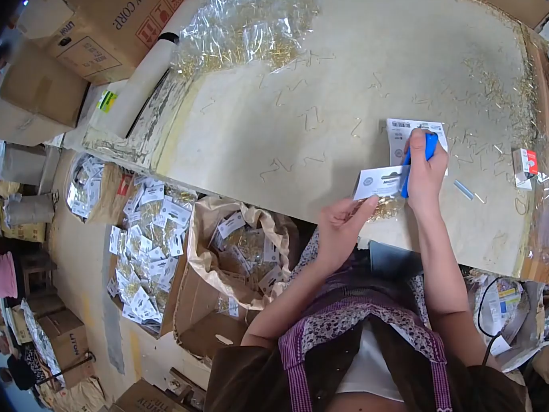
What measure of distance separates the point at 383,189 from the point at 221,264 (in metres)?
0.67

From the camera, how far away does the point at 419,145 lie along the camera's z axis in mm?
236

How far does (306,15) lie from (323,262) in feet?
1.58

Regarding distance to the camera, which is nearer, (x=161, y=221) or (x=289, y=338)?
(x=289, y=338)

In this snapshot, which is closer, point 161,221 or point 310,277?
point 310,277

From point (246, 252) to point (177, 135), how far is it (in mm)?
444

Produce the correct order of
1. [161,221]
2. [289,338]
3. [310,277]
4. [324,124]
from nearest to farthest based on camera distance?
[289,338]
[310,277]
[324,124]
[161,221]

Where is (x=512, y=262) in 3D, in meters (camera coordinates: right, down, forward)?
(0.450, 0.114, 0.294)

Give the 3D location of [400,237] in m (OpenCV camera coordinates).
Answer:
(0.204, 0.053, 0.362)

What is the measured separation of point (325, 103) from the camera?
16.19 inches

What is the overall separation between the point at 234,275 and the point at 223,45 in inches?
26.13

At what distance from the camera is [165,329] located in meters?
0.77

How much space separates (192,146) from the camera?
0.47 metres

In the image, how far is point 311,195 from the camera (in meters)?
0.41

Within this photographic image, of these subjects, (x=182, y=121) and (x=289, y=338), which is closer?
(x=289, y=338)

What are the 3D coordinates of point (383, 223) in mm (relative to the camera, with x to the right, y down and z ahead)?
(174, 28, 365)

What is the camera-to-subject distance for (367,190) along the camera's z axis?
295 mm

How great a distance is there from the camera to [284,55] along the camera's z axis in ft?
1.41

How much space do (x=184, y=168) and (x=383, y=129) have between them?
1.261 feet

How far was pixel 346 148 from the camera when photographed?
0.40m

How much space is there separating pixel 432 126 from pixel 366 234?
22.0 cm

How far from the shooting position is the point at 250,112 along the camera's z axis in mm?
441

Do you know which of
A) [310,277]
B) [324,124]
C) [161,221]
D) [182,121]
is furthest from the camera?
[161,221]
